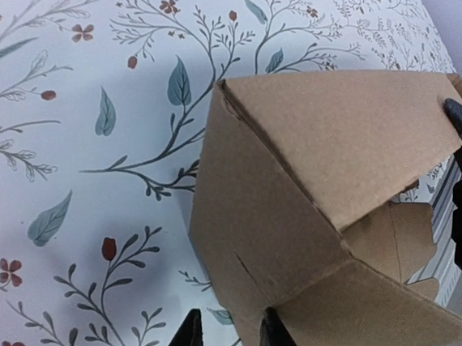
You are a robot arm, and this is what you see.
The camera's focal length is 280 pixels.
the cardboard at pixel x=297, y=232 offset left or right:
Right 1.6 cm
